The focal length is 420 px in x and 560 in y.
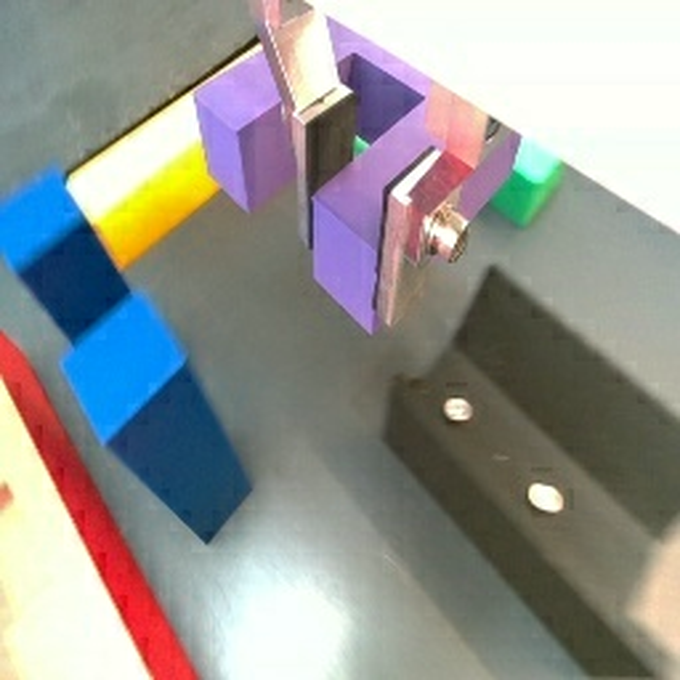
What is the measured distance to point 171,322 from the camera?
0.851 feet

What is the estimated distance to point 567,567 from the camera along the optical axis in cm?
14.9

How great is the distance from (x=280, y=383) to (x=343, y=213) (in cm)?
11.3

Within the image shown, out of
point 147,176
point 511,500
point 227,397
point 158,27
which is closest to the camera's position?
point 511,500

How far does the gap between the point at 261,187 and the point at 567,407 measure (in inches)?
6.65

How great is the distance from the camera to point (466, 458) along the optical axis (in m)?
0.166

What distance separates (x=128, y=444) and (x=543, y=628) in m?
0.182

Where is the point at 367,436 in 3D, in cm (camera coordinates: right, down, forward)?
(1.9, 3.8, 22.4)

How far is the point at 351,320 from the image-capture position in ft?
0.834

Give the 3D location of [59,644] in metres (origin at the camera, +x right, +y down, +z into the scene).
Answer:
(-0.093, 0.078, 0.141)

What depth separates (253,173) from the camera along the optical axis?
18.4cm

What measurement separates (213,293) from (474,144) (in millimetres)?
197

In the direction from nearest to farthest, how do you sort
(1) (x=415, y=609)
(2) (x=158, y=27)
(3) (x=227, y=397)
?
(1) (x=415, y=609)
(3) (x=227, y=397)
(2) (x=158, y=27)

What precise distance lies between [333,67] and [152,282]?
0.184 m

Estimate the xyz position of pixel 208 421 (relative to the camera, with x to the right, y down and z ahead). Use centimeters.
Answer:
(-4.6, 2.2, 15.6)

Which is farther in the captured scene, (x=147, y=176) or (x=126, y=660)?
(x=147, y=176)

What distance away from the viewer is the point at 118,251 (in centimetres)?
26.8

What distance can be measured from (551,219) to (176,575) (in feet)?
0.917

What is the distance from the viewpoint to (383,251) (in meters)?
0.126

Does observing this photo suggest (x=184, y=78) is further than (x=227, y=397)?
Yes

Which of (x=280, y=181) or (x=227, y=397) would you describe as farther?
(x=227, y=397)

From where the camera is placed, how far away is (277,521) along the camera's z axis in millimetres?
208

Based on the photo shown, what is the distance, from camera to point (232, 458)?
0.602 ft
